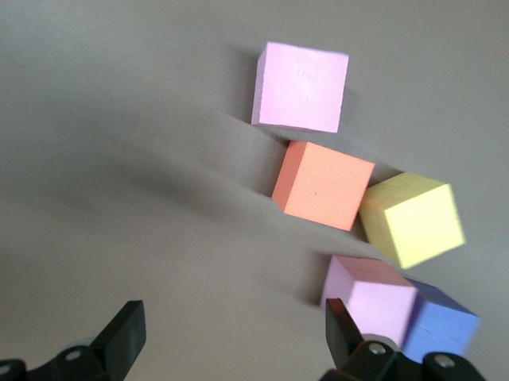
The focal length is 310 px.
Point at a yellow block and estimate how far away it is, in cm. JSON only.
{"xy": [409, 213], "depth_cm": 26.0}
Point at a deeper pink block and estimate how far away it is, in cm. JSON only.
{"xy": [377, 295], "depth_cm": 27.4}
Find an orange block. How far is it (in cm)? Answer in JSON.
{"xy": [322, 182], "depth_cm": 24.5}
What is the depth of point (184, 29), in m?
0.274
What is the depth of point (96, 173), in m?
0.288
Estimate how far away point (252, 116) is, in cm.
29.2
